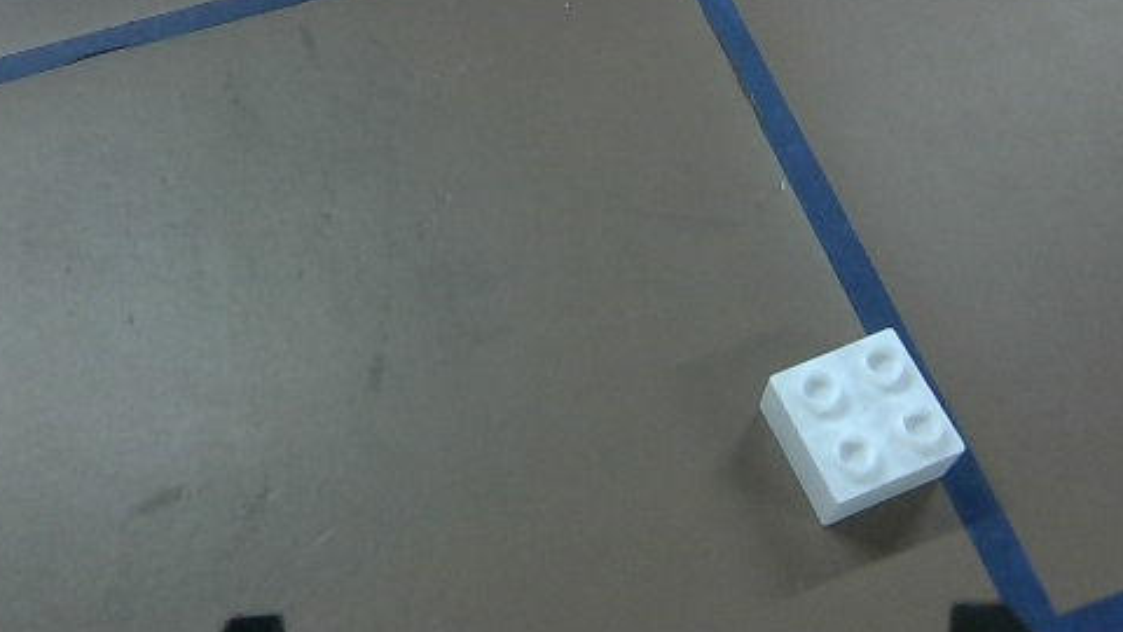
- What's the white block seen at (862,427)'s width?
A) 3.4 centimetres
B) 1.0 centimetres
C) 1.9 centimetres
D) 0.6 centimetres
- A)
